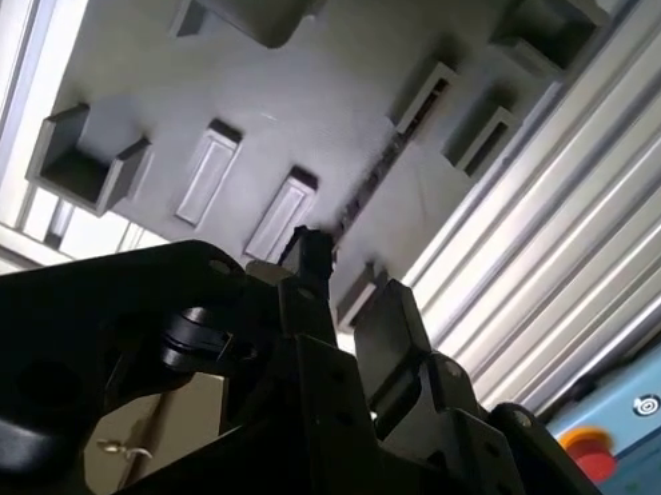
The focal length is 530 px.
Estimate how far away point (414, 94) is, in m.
0.26
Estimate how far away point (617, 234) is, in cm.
30.9
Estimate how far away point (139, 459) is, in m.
0.51
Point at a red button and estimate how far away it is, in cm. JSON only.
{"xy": [590, 454], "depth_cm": 33.0}
